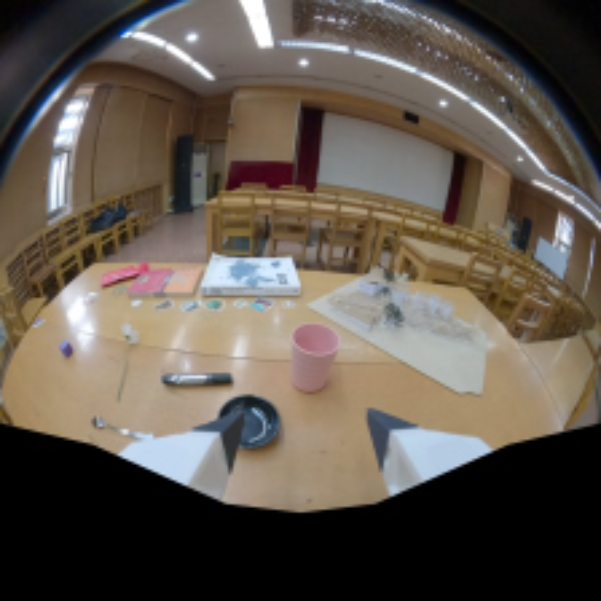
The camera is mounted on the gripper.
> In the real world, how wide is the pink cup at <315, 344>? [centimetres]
6.2 centimetres.
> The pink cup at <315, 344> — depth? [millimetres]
422 millimetres.
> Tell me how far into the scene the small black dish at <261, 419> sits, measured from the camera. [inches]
13.0 inches.
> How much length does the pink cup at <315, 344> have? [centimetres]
11.3 centimetres.
